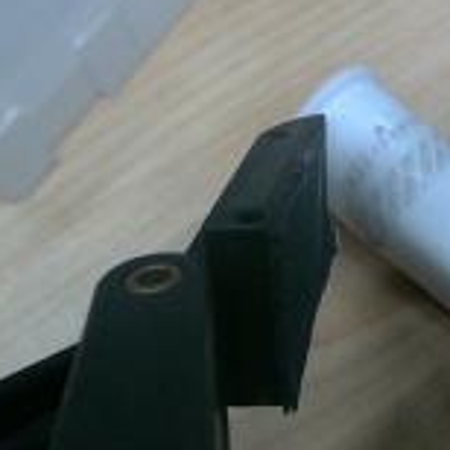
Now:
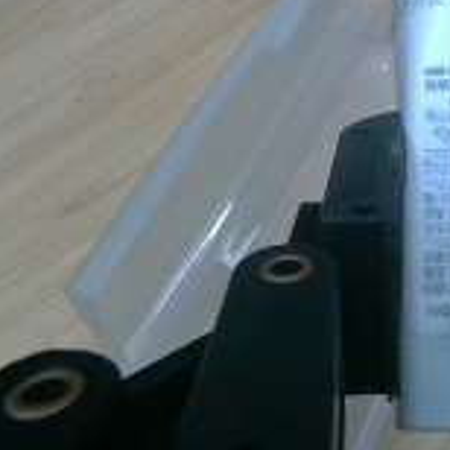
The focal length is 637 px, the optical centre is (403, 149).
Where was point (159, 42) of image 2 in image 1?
out of view
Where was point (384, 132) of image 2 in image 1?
on the gripper
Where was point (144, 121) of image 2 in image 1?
out of view
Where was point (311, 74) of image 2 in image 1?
out of view
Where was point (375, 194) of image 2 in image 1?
on the gripper
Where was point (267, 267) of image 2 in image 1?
on the gripper
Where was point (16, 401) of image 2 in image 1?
on the gripper
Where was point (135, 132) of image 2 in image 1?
out of view
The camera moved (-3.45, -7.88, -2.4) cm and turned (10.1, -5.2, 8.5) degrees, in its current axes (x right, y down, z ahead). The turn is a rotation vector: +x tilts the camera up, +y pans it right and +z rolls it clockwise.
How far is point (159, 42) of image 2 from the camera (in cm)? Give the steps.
Match in image 1: out of view, so can't triangulate
Depth ≈ 30.2 cm
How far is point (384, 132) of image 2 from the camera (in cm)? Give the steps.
Match in image 1: it moves with the camera, so can't triangulate
Depth ≈ 9.8 cm
